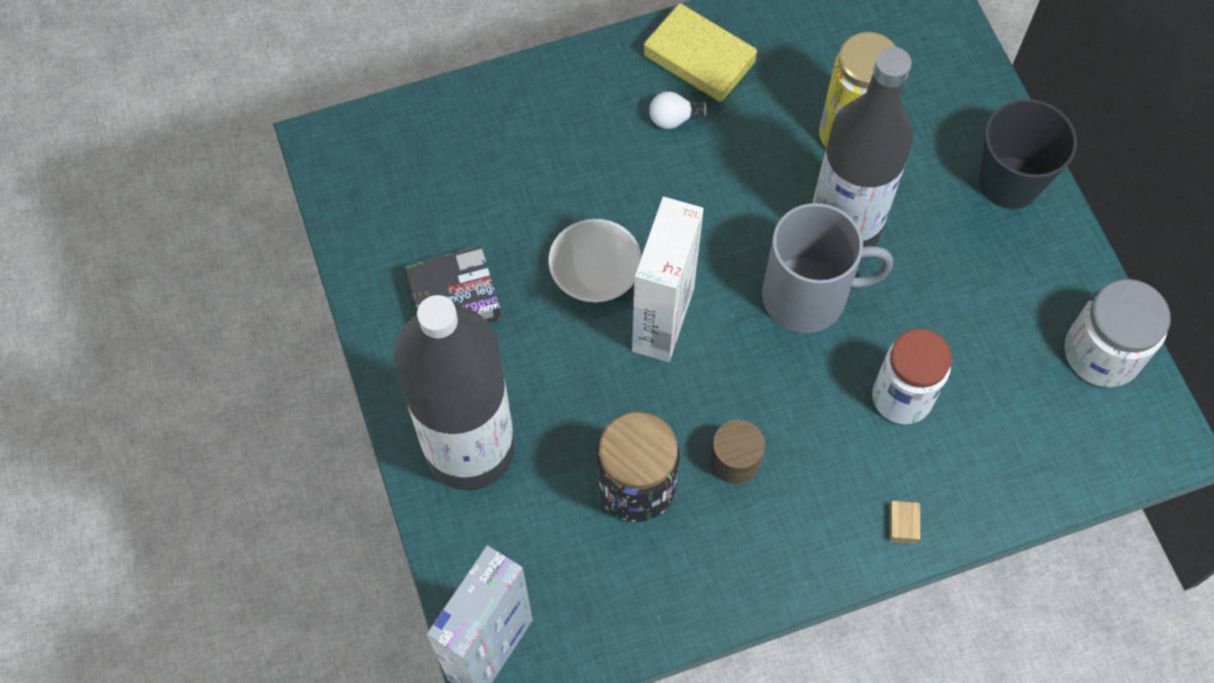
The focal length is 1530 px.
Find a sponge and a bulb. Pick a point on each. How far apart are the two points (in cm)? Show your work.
Sponge: pixel (700, 54), depth ≈ 163.7 cm
Bulb: pixel (674, 110), depth ≈ 160.1 cm
Difference in the image plane ≈ 7.2 cm
Depth difference = 163.7 - 160.1 = 3.6 cm
Total distance = √(difference in the image plane² + depth difference²) = √(7.2² + 3.6²) = 8.0 cm
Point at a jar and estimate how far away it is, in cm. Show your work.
Pixel: (1117, 333)
Edges: (1086, 380), (1149, 286)
Size in the image = √((1149 - 1086)² + (380 - 286)²) = 113 px
Actual size ≈ 11.1 cm
Distance from the camera = focal length · actual size / size in the image = 1530 · 11.1 / 113 = 150.3 cm
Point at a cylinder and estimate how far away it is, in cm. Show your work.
Pixel: (737, 452)
Edges: (731, 482), (743, 420)
Size in the image = √((743 - 731)² + (482 - 420)²) = 63 px
Actual size ≈ 6.0 cm
Distance from the camera = focal length · actual size / size in the image = 1530 · 6.0 / 63 = 145.7 cm
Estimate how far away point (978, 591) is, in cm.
211.8
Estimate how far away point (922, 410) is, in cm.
146.2
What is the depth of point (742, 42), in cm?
164.3
